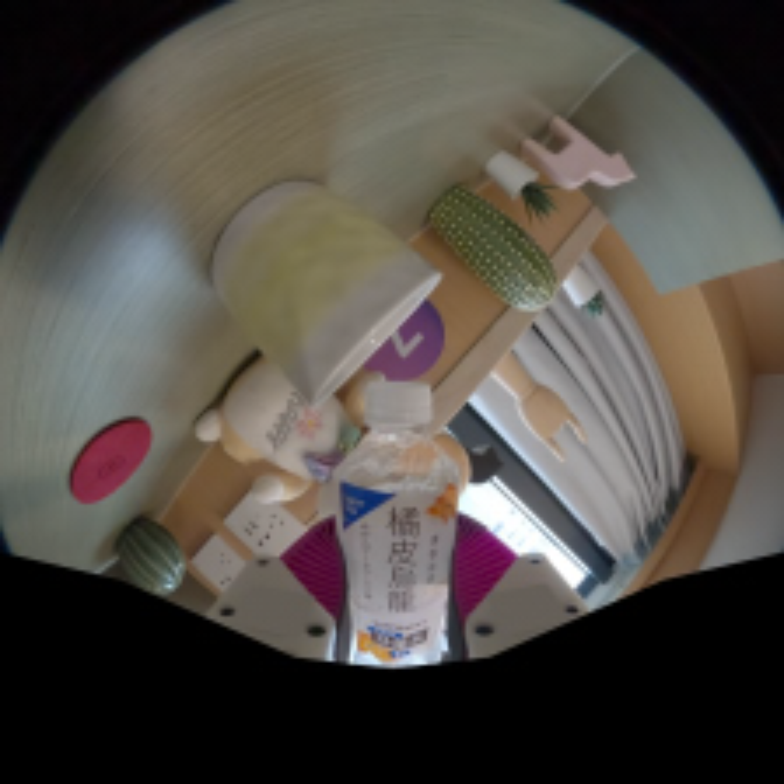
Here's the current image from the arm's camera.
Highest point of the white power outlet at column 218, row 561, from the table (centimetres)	13.8
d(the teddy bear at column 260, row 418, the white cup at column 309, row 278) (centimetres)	17.9
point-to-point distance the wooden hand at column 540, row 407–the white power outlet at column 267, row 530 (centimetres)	47.9
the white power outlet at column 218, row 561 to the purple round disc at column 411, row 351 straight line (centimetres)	41.1
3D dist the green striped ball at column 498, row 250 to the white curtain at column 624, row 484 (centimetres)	98.7
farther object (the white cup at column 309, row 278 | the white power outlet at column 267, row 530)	white power outlet
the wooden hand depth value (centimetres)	50.1
